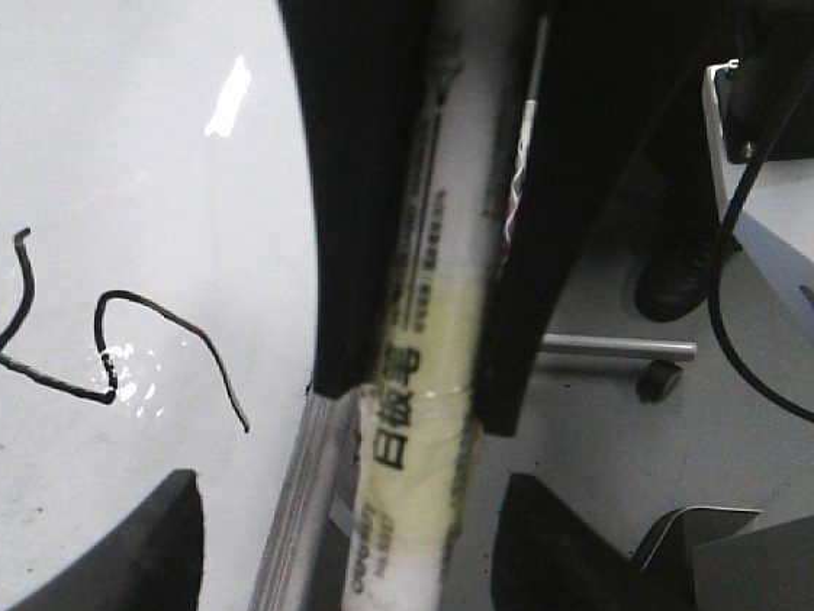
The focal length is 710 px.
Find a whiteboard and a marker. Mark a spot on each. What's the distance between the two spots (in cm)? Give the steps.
Whiteboard: at (125, 131), depth ≈ 28.4 cm
Marker: at (418, 428), depth ≈ 10.5 cm
Difference across the image ≈ 13.4 cm
Depth difference = 28.4 - 10.5 = 17.9 cm
Distance = √(difference across the image² + depth difference²) = √(13.4² + 17.9²) = 22.4 cm
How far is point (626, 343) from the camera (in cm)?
123.4
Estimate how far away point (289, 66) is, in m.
0.344
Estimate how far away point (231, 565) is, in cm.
25.1
